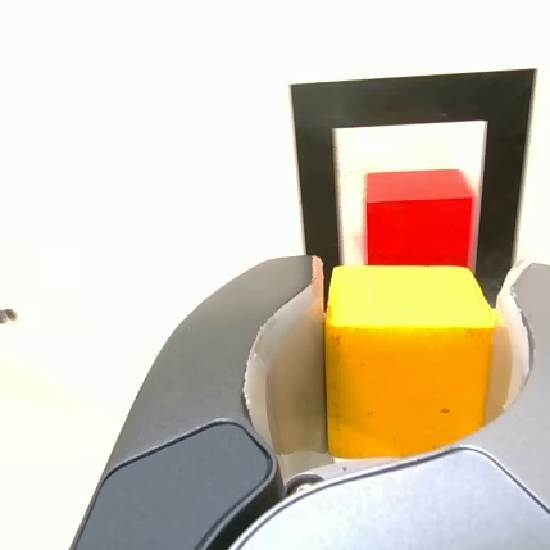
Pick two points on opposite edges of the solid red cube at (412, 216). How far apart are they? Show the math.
Physical size: about 3.9 cm
Edge pixels: (366, 216), (472, 218)
Apparent size = sqrt((472 - 366)^2 + (218 - 216)^2) = 106 px
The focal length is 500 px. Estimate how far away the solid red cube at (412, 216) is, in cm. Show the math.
Distance from the camera = focal length * physical size / apparent size = 500 * 3.9 / 106 = 18.4 cm
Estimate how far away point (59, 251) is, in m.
0.248
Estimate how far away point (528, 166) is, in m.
0.212
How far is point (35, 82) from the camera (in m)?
0.209
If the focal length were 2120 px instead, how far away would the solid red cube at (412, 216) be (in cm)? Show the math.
Distance from the camera = focal length * physical size / apparent size = 2120 * 3.9 / 106 = 78.0 cm
